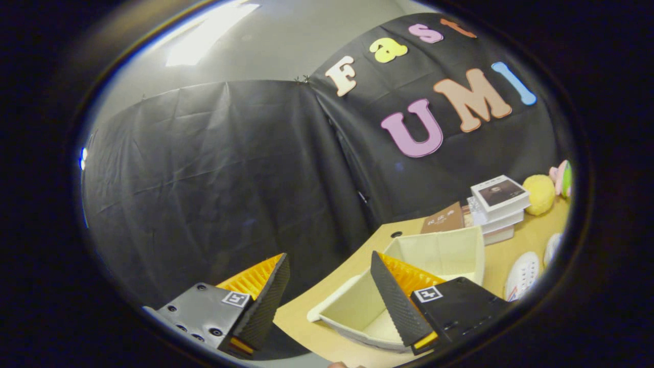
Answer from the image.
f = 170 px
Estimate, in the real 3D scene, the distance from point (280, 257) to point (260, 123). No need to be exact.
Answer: 98cm.
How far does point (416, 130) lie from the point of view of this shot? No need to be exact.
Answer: 84cm.
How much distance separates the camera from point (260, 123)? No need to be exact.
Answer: 86cm.
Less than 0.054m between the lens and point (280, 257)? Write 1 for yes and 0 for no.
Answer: 0
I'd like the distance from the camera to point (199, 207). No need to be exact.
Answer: 56cm.
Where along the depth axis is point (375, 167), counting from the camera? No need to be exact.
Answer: 110cm.
